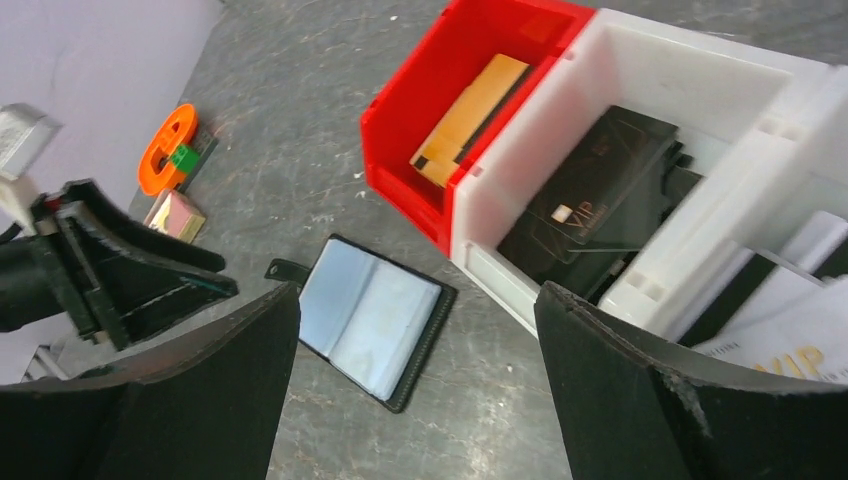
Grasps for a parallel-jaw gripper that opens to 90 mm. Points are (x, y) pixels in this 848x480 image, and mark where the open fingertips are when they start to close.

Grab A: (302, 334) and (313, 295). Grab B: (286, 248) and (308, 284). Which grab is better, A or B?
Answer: B

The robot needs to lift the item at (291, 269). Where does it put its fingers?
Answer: [[283, 291], [296, 256]]

